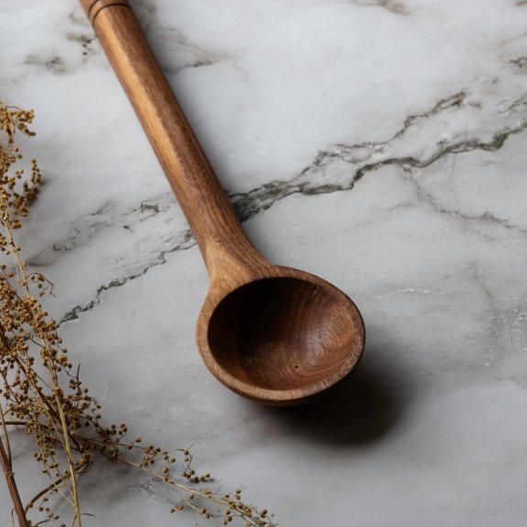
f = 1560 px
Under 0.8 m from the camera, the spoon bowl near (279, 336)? yes
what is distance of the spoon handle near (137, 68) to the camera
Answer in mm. 578 mm
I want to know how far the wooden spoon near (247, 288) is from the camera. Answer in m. 0.53 m
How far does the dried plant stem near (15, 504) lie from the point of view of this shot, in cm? 50 cm
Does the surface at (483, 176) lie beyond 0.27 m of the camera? yes
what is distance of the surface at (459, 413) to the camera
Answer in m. 0.52 m
